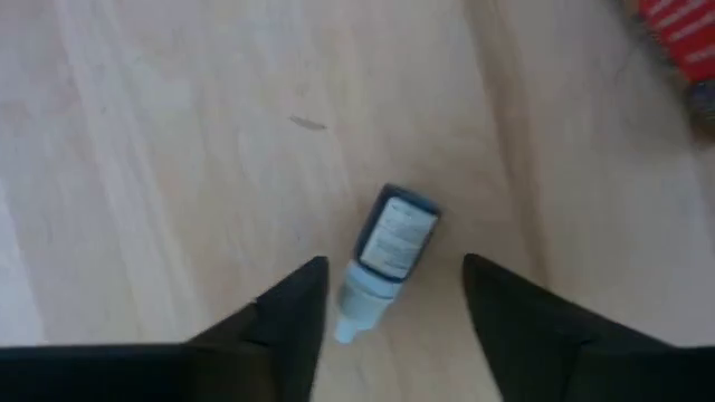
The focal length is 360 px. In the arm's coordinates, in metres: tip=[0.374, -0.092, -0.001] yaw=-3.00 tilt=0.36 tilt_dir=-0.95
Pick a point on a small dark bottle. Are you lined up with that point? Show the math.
Small dark bottle: at (390, 241)
Going straight down, the gripper lands at: (394, 267)
Error right in the picture ≈ -0.001 m
Error up in the picture ≈ 0.010 m
Picture right, in the arm's axes = (cos(yaw), sin(yaw)) = (cos(-3.00), sin(-3.00)) = (-0.990, -0.141)
Picture up, in the arm's axes = (-sin(yaw), cos(yaw)) = (0.141, -0.990)
Move = error right × picture right + error up × picture up = -0.001 × (-0.990, -0.141) + 0.010 × (0.141, -0.990) = (0.002, -0.010) m
Goal = tip + move = (0.374, -0.092) + (0.002, -0.010) = (0.376, -0.102) m
Length of the move = √(0.002² + (-0.010)²) = 0.010 m
Lined up (within 0.02 m)? 0.010 < 0.02, so yes
